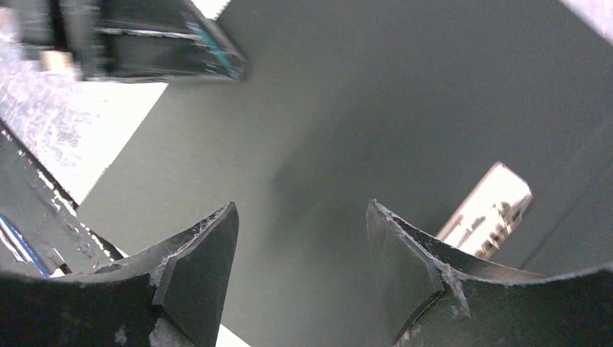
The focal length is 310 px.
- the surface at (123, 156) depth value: 11.3 in.
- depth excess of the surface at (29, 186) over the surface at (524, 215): 4.4 in.
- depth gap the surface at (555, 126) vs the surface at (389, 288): 3.7 in.
